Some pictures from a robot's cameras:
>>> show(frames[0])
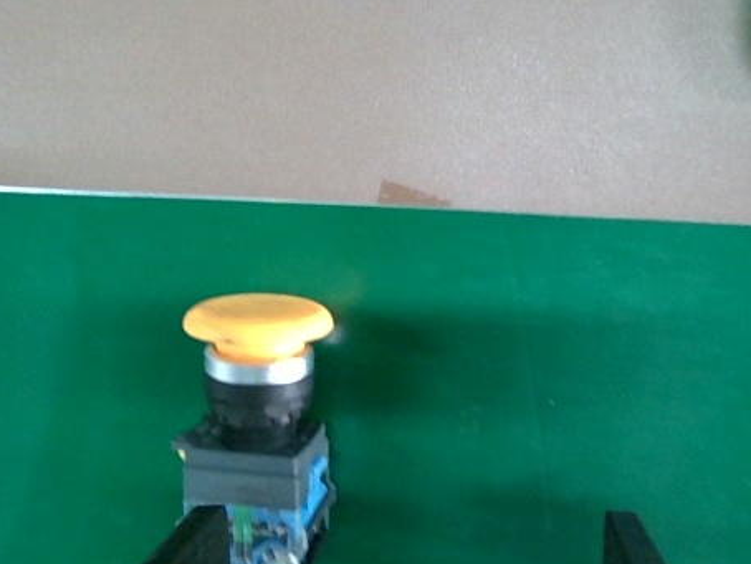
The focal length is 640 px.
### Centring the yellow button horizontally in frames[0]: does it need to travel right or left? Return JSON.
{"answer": "right"}

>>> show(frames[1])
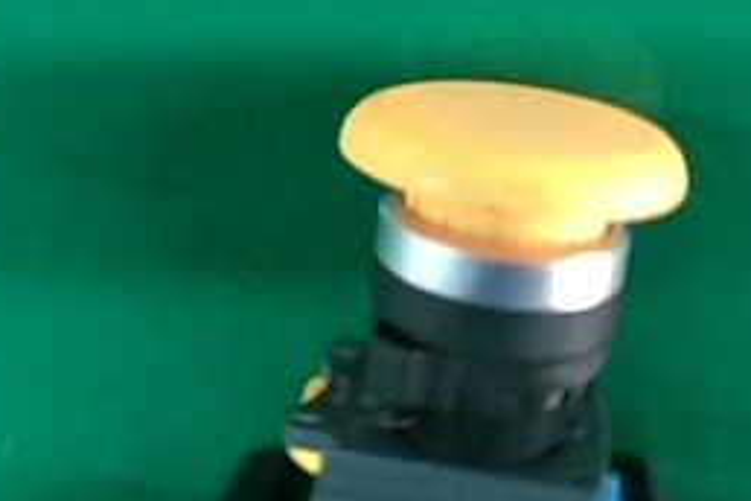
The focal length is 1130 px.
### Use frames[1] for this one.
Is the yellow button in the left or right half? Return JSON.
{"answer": "right"}

